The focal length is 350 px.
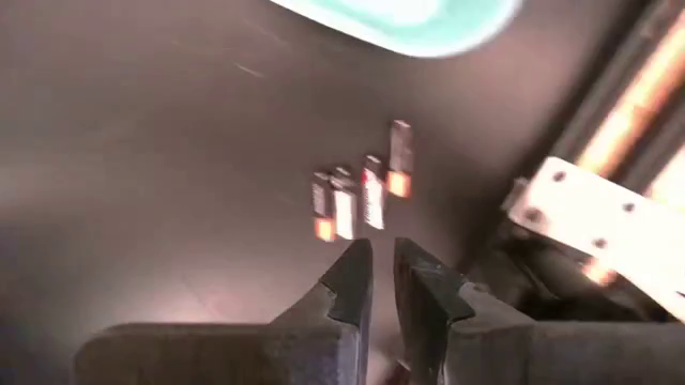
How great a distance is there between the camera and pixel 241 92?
231 mm

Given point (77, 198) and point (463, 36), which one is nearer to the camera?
point (463, 36)

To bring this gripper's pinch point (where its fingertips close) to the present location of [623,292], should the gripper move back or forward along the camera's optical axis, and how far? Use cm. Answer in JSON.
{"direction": "forward", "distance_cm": 5.9}

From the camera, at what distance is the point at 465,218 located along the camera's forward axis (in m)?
0.257

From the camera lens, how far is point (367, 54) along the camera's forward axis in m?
0.219

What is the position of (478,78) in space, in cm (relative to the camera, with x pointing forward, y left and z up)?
(22.1, -8.6, 7.5)

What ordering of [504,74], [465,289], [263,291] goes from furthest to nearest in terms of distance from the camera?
[263,291]
[504,74]
[465,289]

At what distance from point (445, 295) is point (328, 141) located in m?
0.185

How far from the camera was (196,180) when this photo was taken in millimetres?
256

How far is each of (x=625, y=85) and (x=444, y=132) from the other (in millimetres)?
107

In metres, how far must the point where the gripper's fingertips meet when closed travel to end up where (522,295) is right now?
0.140

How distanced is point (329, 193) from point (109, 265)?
0.653 ft

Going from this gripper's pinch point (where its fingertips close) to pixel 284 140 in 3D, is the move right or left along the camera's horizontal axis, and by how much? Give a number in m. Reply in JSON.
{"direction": "left", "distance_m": 0.052}

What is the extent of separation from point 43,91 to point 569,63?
349mm

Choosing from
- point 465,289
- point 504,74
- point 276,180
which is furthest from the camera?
point 276,180

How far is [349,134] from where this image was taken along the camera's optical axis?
0.238m

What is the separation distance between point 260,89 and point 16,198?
0.218 meters

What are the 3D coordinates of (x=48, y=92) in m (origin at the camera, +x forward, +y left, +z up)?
(0.237, 0.204, 0.071)

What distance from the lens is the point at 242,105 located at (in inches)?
9.22

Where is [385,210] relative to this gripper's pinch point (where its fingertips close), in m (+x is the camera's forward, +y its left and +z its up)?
(0.149, -0.020, 0.008)

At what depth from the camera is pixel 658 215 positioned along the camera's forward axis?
0.226 m

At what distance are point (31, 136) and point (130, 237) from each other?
99 millimetres

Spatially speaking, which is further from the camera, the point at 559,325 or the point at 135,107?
the point at 135,107

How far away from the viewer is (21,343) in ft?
1.075

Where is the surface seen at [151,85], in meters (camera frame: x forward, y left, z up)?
(0.232, 0.130, 0.074)

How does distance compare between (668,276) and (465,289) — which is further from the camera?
(668,276)

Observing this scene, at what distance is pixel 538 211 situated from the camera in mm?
230
